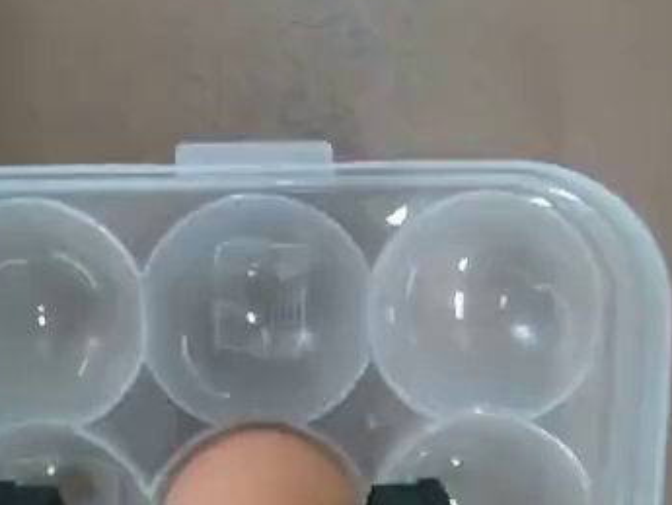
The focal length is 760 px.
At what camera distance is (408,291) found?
168 millimetres

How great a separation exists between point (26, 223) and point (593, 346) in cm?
12.1

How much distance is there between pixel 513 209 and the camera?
6.25 inches

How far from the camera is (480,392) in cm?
17.0

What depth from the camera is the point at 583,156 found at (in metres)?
0.187

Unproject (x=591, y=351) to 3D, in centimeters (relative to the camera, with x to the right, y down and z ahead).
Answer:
(5.4, 2.1, 16.4)

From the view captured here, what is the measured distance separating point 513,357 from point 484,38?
75mm

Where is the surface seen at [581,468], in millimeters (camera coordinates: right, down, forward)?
(52, 47, 166)

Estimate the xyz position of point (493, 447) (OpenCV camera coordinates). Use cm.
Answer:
(3.5, 4.4, 17.2)

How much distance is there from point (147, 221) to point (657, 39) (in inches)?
5.01

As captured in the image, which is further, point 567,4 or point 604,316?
point 567,4

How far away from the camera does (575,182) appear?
14.8cm

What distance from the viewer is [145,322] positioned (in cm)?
15.7

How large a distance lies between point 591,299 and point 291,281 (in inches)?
2.49

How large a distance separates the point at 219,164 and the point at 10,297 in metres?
0.058

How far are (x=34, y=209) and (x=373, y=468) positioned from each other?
9.0cm

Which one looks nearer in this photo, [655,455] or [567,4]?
[655,455]

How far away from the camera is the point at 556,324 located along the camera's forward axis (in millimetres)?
168

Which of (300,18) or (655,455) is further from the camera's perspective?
(300,18)

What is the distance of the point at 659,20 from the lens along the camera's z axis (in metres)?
0.186

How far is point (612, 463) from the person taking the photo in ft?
0.536
